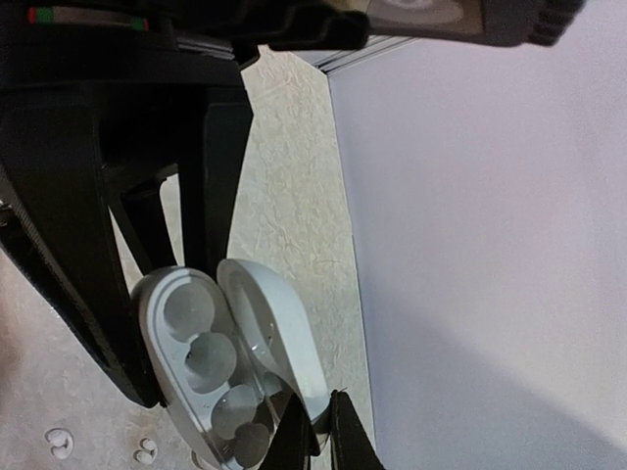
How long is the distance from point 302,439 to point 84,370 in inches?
10.85

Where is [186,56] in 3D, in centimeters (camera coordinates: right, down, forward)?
(-3.1, -4.3, 6.9)

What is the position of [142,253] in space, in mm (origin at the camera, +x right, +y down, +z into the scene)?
(-60, 7, 105)

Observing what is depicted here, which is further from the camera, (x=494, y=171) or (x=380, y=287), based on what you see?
(x=380, y=287)

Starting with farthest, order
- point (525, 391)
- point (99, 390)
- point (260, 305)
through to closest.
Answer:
point (525, 391)
point (99, 390)
point (260, 305)

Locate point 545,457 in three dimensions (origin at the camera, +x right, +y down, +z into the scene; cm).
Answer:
(46.2, 44.9, 45.2)

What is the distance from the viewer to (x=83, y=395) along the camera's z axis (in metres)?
0.23

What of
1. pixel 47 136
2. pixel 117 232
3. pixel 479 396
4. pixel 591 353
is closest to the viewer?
pixel 47 136

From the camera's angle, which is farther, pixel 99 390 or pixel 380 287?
pixel 380 287

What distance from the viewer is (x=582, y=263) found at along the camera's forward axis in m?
0.45

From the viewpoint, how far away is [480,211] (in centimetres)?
56.3

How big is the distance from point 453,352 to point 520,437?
9.52 inches

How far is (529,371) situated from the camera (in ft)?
1.63

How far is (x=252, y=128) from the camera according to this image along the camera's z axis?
1.583 ft

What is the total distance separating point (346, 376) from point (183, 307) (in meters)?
0.58

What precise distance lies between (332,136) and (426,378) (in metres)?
0.54

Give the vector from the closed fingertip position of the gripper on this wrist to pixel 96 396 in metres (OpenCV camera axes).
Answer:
(-0.203, 0.097, 0.145)

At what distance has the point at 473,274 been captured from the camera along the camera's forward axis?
56.9 cm

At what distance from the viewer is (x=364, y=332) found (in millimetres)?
690

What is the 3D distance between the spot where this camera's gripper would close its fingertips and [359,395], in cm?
59.6

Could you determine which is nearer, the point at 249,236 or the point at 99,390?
the point at 99,390

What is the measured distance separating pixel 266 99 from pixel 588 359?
73.6cm

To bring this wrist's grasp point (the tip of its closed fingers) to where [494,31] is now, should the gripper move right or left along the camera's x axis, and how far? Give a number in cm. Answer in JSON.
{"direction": "right", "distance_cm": 2.7}

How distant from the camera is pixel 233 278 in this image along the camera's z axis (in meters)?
0.08

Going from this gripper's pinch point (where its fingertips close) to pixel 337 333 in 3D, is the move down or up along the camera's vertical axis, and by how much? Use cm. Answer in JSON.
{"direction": "down", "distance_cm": 12.7}

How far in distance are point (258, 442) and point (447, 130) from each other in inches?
25.12

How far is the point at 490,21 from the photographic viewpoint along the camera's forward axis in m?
0.04
